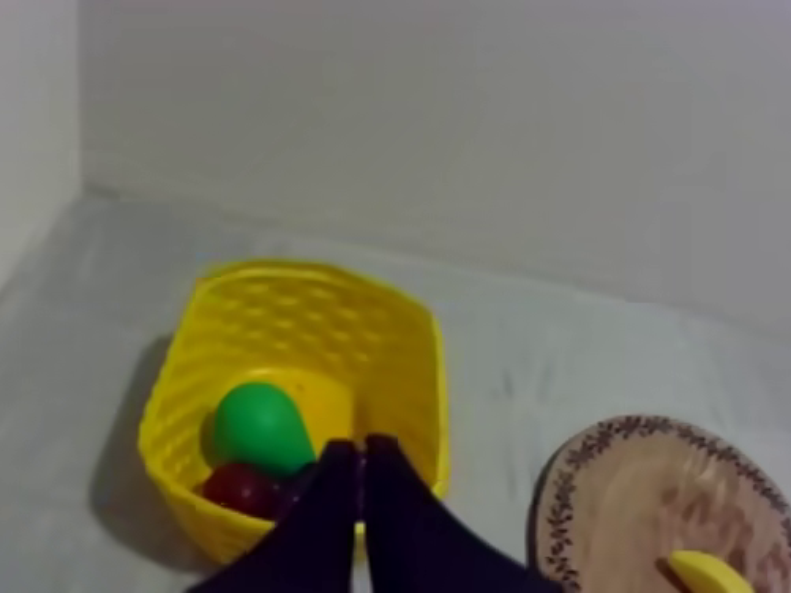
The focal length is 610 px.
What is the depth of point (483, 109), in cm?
59.4
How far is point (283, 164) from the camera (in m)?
0.660
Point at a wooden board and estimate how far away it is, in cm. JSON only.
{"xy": [654, 491], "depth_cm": 47.3}
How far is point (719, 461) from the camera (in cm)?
50.4
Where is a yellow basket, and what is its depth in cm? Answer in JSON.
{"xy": [294, 324], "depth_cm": 49.7}
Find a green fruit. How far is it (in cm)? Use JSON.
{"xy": [261, 431], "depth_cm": 40.7}
